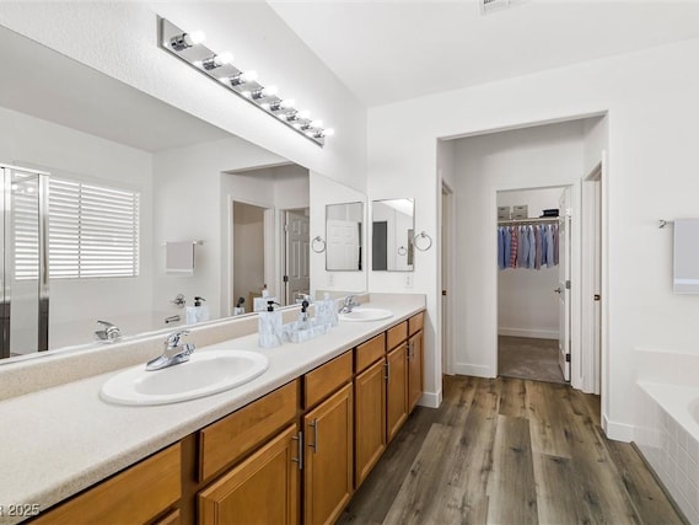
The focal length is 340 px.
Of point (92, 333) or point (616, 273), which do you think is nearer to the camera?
point (92, 333)

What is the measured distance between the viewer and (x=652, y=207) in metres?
2.15

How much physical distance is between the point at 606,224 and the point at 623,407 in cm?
126

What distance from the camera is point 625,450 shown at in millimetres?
2106

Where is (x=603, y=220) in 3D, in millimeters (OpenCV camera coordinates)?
(1864, -307, 2405)

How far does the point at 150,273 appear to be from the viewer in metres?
1.38

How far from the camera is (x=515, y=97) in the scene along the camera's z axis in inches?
101

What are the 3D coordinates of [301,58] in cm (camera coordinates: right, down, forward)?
(-31, -132, 222)

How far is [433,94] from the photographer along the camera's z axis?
284 cm

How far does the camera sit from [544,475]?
1888mm

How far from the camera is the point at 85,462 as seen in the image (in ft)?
2.15

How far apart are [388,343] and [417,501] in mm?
806

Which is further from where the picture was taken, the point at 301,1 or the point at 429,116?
the point at 429,116

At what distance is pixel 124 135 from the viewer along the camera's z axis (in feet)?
4.19

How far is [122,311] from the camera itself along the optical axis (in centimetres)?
130

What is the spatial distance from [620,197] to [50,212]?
3.00 m

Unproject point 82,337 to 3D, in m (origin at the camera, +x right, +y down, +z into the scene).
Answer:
(-0.88, 0.25, 1.16)

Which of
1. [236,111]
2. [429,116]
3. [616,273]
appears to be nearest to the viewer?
[236,111]

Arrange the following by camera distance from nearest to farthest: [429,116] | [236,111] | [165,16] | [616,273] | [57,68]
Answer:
[57,68]
[165,16]
[236,111]
[616,273]
[429,116]

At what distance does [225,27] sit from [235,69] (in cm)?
20

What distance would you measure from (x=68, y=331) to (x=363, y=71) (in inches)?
94.1

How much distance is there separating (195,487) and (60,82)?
1.27m
